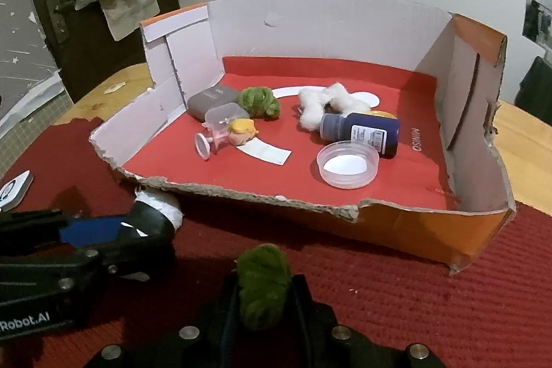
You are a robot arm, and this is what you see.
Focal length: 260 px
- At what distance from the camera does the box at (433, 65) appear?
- 18.9 cm
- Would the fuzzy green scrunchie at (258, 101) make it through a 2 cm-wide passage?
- No
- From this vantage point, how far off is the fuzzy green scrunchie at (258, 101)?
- 21.0 cm
